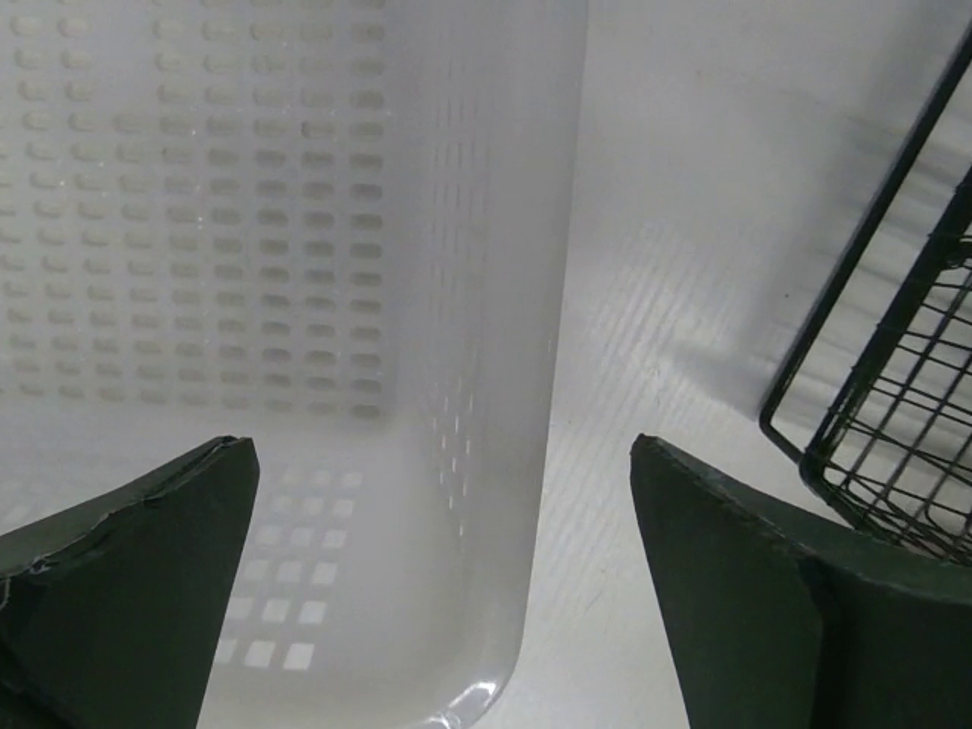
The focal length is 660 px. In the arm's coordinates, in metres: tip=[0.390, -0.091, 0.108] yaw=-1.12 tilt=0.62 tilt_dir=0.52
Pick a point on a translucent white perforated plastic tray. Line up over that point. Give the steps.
Translucent white perforated plastic tray: pixel (179, 219)
Spot straight below the gripper: (438, 363)
Offset right in the picture: about -0.091 m
Offset up in the picture: about 0.050 m
Picture right, in the arm's axes = (cos(yaw), sin(yaw)) = (cos(-1.12), sin(-1.12)) = (0.436, -0.900)
Picture up, in the arm's axes = (-sin(yaw), cos(yaw)) = (0.900, 0.436)
Move = offset right * picture right + offset up * picture up = -0.091 * (0.436, -0.900) + 0.050 * (0.900, 0.436) = (0.005, 0.104) m
Target = tip + move = (0.390, -0.091) + (0.005, 0.104) = (0.395, 0.013) m
Distance to move = sqrt(0.005^2 + 0.104^2) = 0.104 m
Lined up before the move (within 0.02 m)? 0.104 >= 0.02, so no
